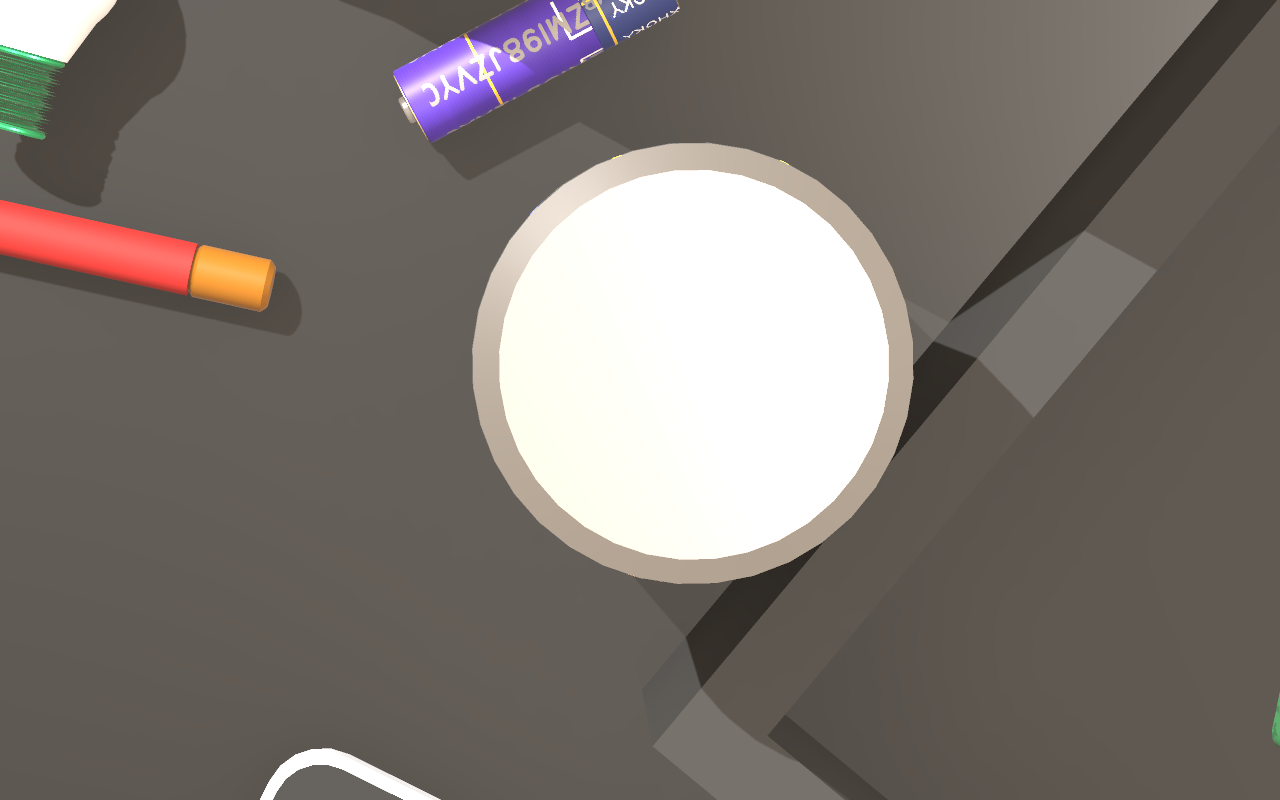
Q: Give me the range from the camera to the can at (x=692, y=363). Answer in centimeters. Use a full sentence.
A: The z-distance from the camera to the can at (x=692, y=363) is 60.7 centimetres.
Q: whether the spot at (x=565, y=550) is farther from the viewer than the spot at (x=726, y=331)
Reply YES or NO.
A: YES
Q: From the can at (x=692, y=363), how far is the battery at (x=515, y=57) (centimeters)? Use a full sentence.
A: The vector from the can at (x=692, y=363) to the battery at (x=515, y=57) has a length of 12.1 centimetres.
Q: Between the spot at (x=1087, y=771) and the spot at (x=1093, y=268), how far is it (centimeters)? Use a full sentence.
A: The 3D distance between the spot at (x=1093, y=268) and the spot at (x=1087, y=771) comes to 11.7 centimetres.
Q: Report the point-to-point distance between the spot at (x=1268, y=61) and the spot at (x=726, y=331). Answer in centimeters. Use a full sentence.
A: The distance of the spot at (x=1268, y=61) from the spot at (x=726, y=331) is about 10.9 centimetres.
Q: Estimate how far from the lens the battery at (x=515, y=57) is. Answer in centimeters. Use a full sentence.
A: From the lens, the battery at (x=515, y=57) is about 71.1 centimetres away.
